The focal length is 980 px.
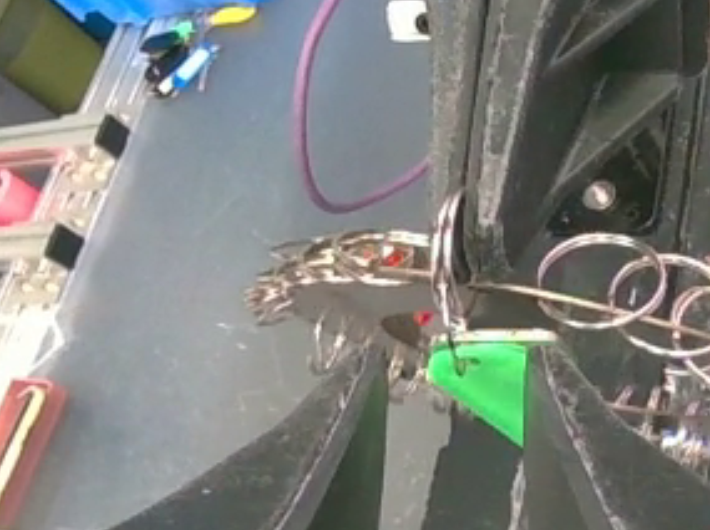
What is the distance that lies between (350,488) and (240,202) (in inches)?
26.02

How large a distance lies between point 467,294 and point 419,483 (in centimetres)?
41.2

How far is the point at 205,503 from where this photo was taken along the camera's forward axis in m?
0.087

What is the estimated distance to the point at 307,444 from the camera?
101mm

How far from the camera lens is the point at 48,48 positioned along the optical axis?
2353 millimetres

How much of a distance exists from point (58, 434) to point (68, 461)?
0.030 meters

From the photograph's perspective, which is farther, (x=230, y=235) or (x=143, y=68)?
(x=143, y=68)

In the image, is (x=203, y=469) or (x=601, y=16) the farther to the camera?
(x=203, y=469)

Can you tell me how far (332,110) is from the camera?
744mm

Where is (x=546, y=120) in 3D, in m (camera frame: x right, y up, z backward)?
(0.034, 0.025, -0.169)

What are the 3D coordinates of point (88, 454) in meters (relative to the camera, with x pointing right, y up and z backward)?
(-0.185, -0.132, -0.712)

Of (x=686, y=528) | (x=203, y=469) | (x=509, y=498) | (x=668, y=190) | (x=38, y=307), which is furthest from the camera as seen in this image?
(x=38, y=307)

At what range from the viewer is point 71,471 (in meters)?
0.715

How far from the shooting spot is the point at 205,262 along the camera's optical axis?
0.740m

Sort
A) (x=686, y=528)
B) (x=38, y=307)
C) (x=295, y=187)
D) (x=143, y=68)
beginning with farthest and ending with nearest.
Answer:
(x=143, y=68)
(x=38, y=307)
(x=295, y=187)
(x=686, y=528)

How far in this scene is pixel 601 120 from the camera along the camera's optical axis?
0.636 ft

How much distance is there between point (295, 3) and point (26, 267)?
0.314 metres

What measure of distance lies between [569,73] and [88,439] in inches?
23.90

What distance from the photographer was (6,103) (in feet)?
7.483

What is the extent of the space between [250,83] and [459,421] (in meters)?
0.385

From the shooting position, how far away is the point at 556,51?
0.555 feet

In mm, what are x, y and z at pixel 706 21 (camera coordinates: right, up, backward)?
(75, 52, -199)

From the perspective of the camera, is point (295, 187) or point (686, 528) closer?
point (686, 528)
